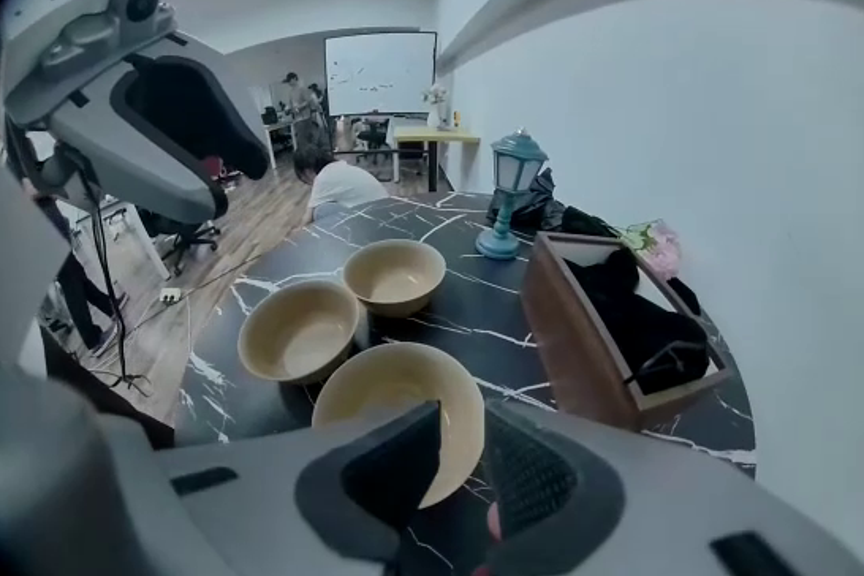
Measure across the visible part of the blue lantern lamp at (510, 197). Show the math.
Physical span: about 18.8 cm
Opposite edges: (500, 258), (523, 130)
Span in the image = sqrt((523 - 500)^2 + (258 - 130)^2) = 130 px
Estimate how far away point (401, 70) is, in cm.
192.4
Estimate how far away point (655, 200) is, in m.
0.420
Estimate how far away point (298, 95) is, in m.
2.664
